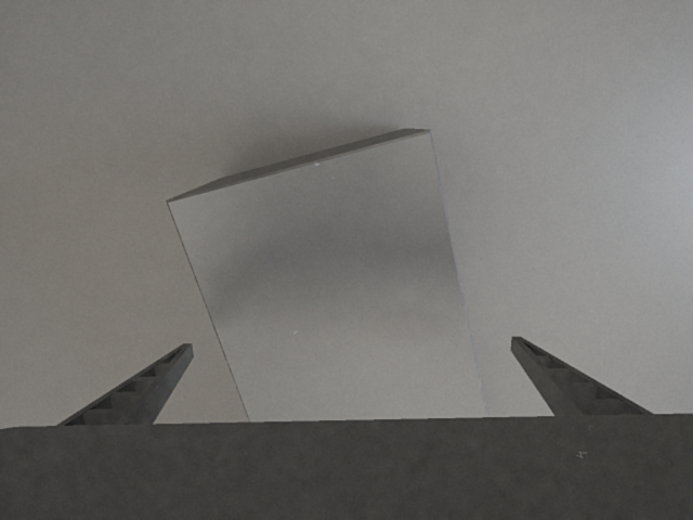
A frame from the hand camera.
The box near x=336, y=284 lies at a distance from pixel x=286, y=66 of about 10 cm.
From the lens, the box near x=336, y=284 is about 15 cm away.
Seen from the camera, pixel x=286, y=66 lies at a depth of 19 cm.
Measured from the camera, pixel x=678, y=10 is 18 cm away.
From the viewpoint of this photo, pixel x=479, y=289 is 22 cm away.
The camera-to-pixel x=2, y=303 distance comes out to 22 cm.
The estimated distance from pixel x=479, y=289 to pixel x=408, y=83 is 10 cm.
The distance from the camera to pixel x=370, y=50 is 19 cm.
